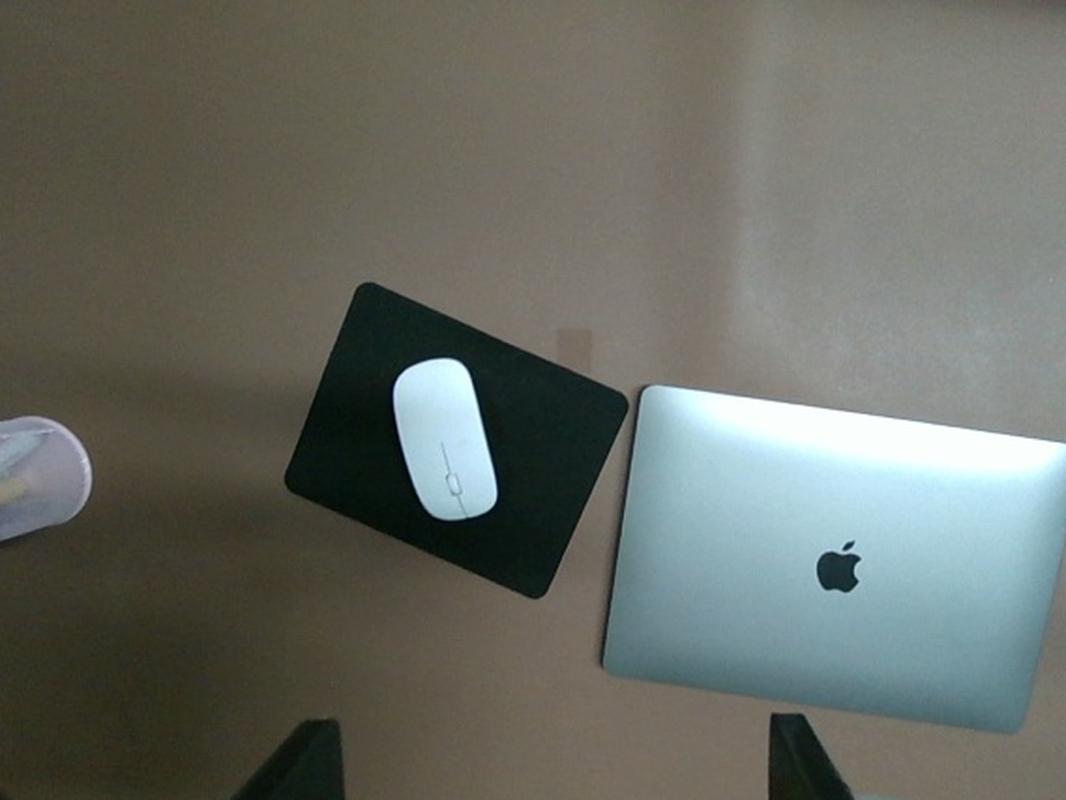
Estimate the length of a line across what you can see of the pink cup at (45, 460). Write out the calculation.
Physical span ~ 7.8 cm
Edge pixels: (45, 418), (45, 527)
Span in the image = 527 - 418 = 109 px
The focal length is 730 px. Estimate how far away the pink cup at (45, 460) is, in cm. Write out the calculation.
Depth = focal length * physical span / span in the image = 730 * 7.8 / 109 = 52.2 cm
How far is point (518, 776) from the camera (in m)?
0.546
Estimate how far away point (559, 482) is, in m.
0.513
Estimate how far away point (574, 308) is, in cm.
49.8
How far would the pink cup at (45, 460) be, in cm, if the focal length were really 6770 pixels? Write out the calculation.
Depth = focal length * physical span / span in the image = 6770 * 7.8 / 109 = 484.5 cm
